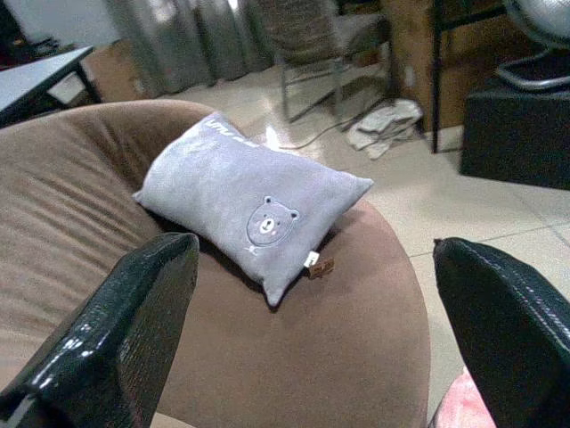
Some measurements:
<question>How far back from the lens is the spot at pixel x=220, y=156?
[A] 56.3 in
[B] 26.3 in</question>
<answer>B</answer>
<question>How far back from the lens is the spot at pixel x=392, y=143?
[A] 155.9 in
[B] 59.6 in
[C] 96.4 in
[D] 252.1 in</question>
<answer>B</answer>
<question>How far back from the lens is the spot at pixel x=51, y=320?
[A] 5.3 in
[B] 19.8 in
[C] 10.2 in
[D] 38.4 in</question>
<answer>B</answer>
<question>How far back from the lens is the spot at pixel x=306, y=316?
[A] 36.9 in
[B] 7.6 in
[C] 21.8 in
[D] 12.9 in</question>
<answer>C</answer>
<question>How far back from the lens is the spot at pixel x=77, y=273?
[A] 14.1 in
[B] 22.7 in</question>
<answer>B</answer>
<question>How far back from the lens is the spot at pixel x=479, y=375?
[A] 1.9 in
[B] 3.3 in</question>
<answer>B</answer>
